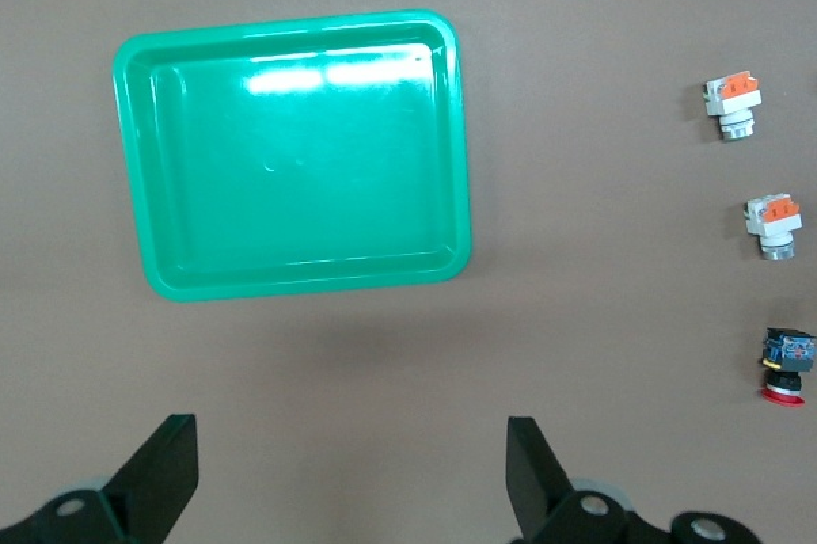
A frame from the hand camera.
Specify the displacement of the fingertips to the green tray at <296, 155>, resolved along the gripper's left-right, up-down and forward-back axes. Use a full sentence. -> Getting the fingertips onto the green tray at <296, 155> requires moving 8.3 cm left, 10.5 cm up and 38.3 cm forward.
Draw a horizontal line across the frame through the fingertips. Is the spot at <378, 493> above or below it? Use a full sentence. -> In the frame, the spot at <378, 493> is below the fingertips.
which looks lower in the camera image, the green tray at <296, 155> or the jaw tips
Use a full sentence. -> The jaw tips are lower in the camera image.
